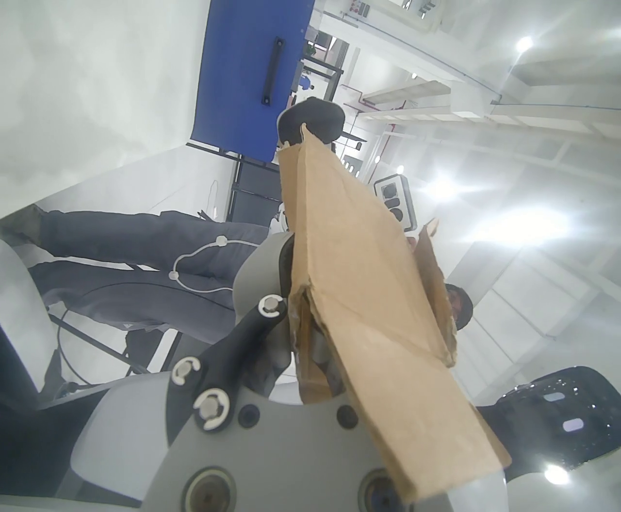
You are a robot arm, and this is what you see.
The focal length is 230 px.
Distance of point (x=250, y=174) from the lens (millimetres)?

4221 millimetres.

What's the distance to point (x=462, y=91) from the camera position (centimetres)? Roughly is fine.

475 centimetres.

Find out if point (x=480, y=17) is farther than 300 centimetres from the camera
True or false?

True.

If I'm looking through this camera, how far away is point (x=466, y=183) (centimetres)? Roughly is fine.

534 centimetres.

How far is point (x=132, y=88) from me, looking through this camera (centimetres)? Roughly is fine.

28 centimetres.

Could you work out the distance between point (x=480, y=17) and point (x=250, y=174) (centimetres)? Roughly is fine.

543 centimetres.

